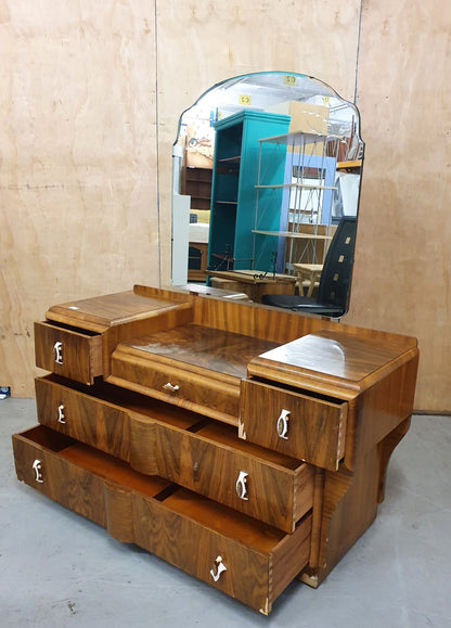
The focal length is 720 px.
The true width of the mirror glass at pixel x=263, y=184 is 0.60 m.
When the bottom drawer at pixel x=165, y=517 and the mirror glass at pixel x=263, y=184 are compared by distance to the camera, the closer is the bottom drawer.
